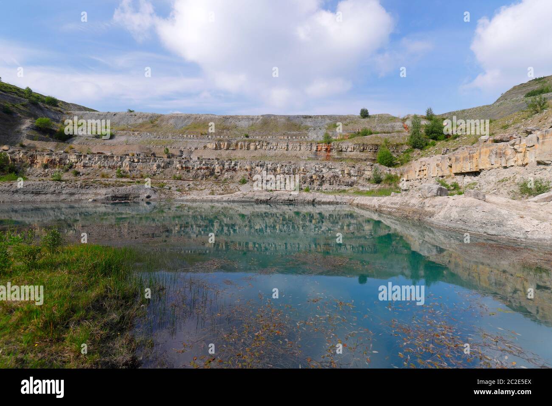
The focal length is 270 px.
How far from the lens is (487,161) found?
74.0ft

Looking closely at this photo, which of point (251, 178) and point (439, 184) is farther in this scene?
point (251, 178)

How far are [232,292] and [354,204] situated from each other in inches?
1187

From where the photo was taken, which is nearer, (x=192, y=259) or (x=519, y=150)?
(x=192, y=259)

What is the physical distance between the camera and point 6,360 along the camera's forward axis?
12.2 ft

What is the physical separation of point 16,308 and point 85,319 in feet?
3.80

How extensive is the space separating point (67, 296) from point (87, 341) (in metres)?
1.62

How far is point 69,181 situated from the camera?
3940 centimetres

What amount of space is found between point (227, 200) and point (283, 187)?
415 inches

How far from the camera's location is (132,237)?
619 inches

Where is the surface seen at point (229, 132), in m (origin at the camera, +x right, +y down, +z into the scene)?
(-13.27, -19.79, 75.30)

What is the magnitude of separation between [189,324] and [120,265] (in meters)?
4.04

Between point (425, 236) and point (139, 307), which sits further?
point (425, 236)

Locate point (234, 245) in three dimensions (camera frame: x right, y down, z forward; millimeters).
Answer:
(-2301, 2365, 14798)

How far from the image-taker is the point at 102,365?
4.34 m

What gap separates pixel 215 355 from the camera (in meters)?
4.92

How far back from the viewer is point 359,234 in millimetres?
18267

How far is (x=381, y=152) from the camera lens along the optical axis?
168 feet

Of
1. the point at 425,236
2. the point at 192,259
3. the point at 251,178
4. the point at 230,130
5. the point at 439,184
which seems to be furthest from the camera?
the point at 230,130

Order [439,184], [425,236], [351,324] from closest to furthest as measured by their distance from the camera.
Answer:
[351,324]
[425,236]
[439,184]

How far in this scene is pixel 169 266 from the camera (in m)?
10.5

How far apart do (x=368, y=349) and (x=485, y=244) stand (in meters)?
12.5

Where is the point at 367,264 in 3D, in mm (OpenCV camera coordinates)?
(4008, 2677, 11720)
